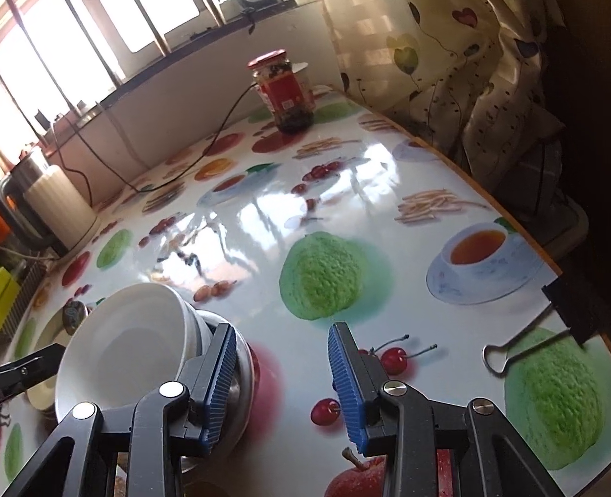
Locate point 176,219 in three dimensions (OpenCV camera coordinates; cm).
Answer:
(-18.5, -4.3, 40.5)

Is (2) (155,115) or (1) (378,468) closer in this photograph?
(1) (378,468)

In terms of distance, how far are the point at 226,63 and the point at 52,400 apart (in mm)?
679

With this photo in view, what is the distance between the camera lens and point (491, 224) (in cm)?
21.0

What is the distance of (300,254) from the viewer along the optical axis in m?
0.267

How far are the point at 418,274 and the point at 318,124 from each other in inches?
13.51

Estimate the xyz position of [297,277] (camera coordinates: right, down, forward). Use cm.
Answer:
(-0.6, 2.4, 24.9)

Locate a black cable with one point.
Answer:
(111,169)

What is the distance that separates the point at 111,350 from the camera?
15.3cm

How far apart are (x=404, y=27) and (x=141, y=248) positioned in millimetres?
544

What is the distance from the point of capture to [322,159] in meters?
0.371

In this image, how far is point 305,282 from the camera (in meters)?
0.242

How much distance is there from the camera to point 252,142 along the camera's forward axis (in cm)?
51.1

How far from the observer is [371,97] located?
0.527 meters

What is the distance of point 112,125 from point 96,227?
0.848 ft

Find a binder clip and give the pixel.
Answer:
(573, 312)

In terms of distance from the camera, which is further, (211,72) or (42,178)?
(211,72)

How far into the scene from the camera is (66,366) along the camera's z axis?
0.136m

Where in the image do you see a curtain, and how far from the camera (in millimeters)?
(450, 42), 401 millimeters

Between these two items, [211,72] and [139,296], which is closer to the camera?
[139,296]

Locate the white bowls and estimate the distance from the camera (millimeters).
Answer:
[123, 351], 152 millimeters
